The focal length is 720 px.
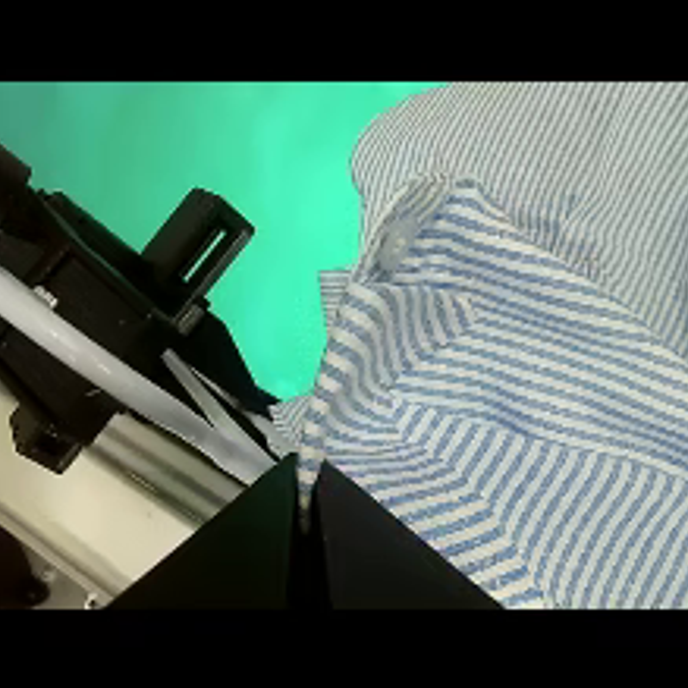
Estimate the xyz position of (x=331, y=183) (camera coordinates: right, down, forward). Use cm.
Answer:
(-0.9, -10.5, 48.1)

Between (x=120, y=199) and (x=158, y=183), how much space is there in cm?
3.6

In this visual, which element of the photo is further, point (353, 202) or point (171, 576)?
point (353, 202)

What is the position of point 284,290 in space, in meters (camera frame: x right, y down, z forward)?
(-0.041, -0.036, 0.492)

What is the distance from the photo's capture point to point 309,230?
0.486 meters

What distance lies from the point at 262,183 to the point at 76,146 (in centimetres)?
17.1

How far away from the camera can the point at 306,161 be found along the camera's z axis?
0.488 m

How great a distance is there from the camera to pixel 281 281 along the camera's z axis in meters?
0.493

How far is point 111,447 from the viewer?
1.765 ft

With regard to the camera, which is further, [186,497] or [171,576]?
[186,497]

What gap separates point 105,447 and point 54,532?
88 mm

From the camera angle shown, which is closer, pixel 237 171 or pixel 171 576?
pixel 171 576

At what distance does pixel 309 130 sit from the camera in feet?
1.603

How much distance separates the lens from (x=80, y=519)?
0.550 metres

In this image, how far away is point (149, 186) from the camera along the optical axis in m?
0.534

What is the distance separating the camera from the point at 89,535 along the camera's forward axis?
54.6cm

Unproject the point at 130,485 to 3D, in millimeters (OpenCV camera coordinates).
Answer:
(-161, 107, 530)

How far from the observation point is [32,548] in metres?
0.560

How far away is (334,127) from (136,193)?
0.531ft

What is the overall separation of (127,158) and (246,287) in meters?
0.144

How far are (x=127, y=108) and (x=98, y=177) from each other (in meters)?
0.056
